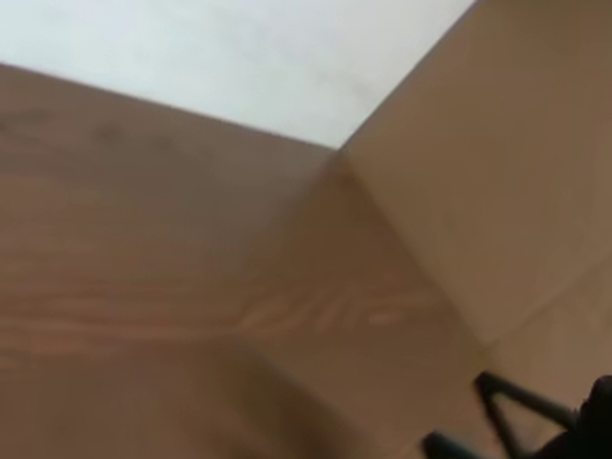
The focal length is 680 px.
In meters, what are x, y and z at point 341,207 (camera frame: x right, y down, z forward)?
(0.050, -0.034, 1.029)

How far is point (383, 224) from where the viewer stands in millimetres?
1103

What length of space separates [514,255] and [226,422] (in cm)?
60.8

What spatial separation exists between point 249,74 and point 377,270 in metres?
0.323

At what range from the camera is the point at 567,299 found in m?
0.984

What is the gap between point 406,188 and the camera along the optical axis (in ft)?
3.682

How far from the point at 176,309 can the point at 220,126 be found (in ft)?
1.279

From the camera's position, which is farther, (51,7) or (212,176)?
(212,176)

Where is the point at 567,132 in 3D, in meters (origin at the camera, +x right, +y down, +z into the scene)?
(0.367, -0.139, 0.987)

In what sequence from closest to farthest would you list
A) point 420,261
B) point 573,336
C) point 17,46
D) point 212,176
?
point 17,46 → point 212,176 → point 573,336 → point 420,261

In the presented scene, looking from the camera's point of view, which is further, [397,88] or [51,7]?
[397,88]

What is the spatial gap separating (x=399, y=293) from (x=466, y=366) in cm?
13.0

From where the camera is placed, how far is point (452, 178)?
3.549 feet

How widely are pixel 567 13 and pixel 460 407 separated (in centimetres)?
57.7

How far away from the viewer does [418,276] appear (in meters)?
1.048

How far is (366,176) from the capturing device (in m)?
1.160

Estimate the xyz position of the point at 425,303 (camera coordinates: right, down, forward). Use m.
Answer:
(0.166, 0.104, 0.998)

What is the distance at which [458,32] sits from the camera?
1.088 m

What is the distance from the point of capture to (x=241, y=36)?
0.839 meters

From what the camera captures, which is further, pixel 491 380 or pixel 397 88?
pixel 397 88

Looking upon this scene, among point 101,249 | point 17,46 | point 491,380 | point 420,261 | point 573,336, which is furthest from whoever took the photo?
point 420,261

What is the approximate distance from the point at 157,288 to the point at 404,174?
0.614m

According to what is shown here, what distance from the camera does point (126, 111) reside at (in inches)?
30.75
